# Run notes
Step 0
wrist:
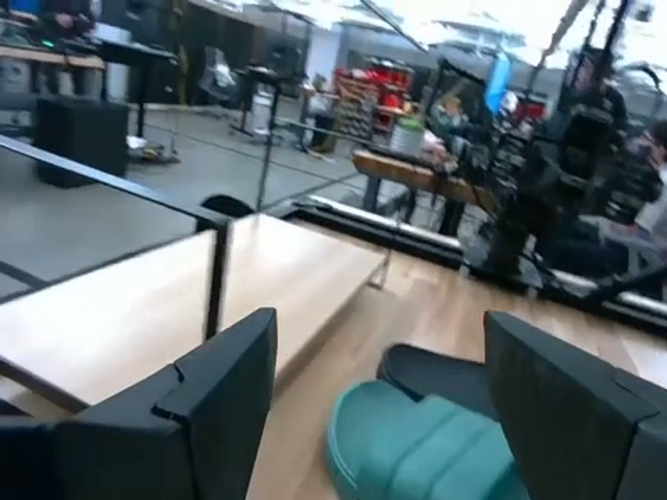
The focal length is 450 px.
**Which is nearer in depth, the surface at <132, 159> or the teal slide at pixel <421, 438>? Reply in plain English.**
That's the teal slide at pixel <421, 438>.

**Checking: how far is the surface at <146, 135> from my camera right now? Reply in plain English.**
Depth: 492.6 centimeters.

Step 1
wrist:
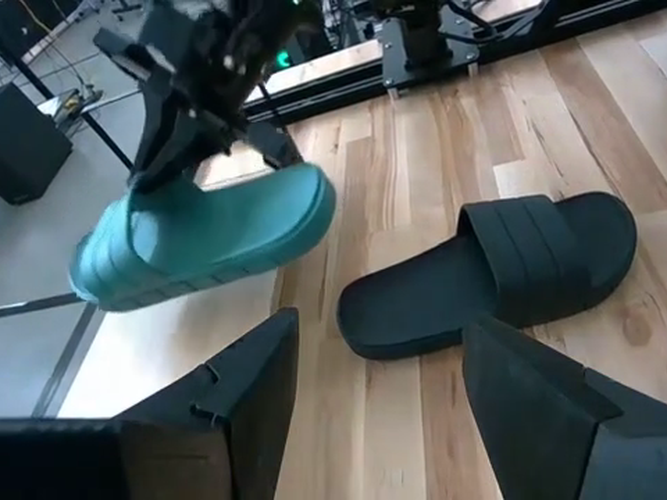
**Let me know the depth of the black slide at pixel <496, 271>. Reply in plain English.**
Roughly 31.0 centimeters.

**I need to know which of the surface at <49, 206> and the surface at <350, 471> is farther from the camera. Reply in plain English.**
Probably the surface at <49, 206>.

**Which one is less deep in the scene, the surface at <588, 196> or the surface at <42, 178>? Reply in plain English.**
It's the surface at <588, 196>.

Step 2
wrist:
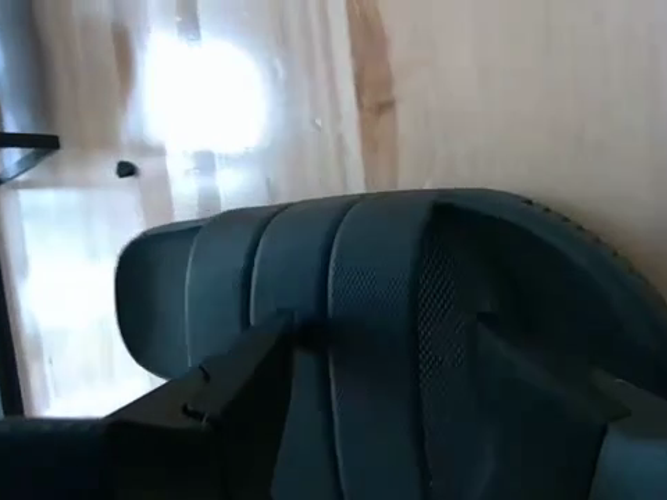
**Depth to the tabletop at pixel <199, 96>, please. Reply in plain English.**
It's about 22.5 centimeters away.

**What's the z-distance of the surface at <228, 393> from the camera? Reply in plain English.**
Somewhere near 6.5 centimeters.

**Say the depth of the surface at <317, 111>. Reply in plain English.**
Roughly 17.7 centimeters.

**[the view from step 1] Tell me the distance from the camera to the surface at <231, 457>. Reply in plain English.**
6.1 centimeters or so.

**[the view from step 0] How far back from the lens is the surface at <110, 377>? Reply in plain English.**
About 28.8 centimeters.

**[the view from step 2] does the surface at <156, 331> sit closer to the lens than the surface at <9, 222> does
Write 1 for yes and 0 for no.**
1

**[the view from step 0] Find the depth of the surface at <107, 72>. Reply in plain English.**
389.1 centimeters from the camera.

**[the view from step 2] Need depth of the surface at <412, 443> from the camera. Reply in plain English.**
The camera is 9.9 centimeters from the surface at <412, 443>.

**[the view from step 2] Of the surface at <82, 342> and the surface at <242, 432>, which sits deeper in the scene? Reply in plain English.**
The surface at <82, 342> is the farther one.

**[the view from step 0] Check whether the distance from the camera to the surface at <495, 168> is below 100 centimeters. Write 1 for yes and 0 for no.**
1

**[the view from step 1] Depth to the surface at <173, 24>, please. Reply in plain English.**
32.4 centimeters from the camera.

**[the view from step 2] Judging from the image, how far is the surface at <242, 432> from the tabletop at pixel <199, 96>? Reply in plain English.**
Best guess: 19.6 centimeters.

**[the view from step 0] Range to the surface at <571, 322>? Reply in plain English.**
64.4 centimeters, roughly.

